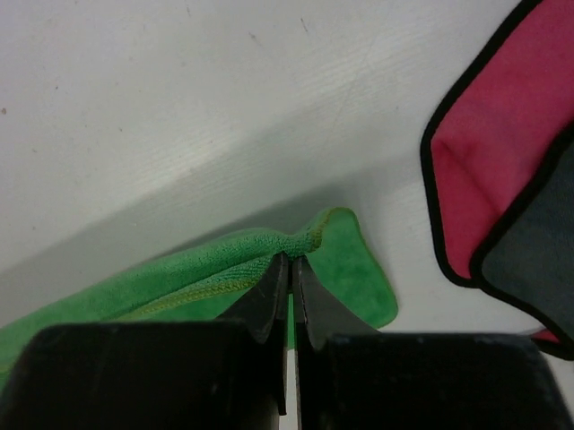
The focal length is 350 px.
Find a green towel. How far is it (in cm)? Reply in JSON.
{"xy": [343, 263], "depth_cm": 30.3}
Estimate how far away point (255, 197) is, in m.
0.324
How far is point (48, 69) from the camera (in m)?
0.329
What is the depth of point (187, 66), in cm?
30.2
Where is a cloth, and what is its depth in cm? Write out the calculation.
Location: (489, 134)
Edges: (443, 99), (541, 158)
Size in the image = √((541 − 443)² + (158 − 99)²) = 114 px
Physical size ≈ 8.3 cm
Distance from the camera = focal length × physical size / size in the image = 350 × 8.3 / 114 = 25.5 cm
